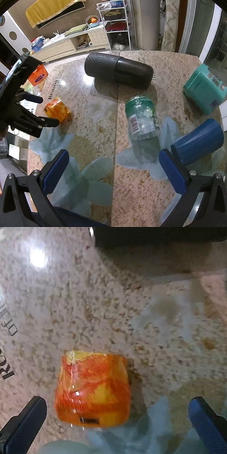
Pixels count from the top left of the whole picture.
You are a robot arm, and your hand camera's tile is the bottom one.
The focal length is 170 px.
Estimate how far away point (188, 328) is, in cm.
18.2
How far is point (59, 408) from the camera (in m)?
0.12
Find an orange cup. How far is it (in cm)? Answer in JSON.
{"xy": [93, 390], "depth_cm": 11.4}
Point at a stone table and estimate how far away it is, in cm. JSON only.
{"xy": [68, 298], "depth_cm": 17.4}
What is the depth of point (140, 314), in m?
0.18
